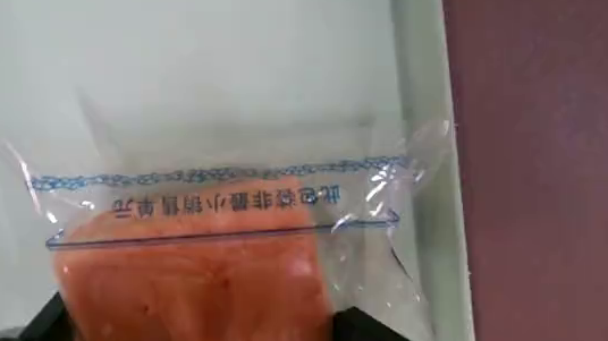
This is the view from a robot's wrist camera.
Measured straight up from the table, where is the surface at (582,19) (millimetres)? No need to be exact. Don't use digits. zero millimetres
